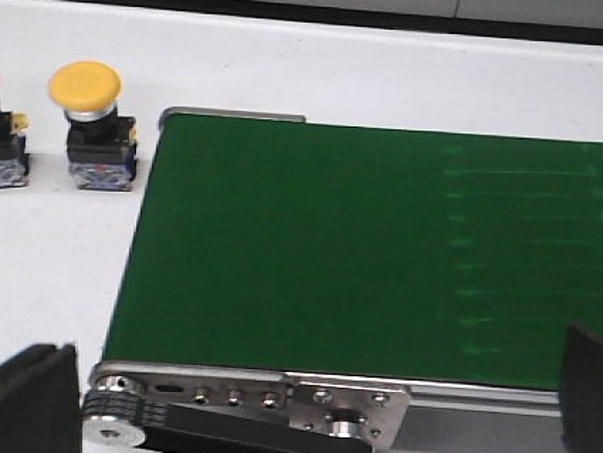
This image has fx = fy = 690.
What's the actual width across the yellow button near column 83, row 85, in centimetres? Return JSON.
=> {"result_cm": 3.7}
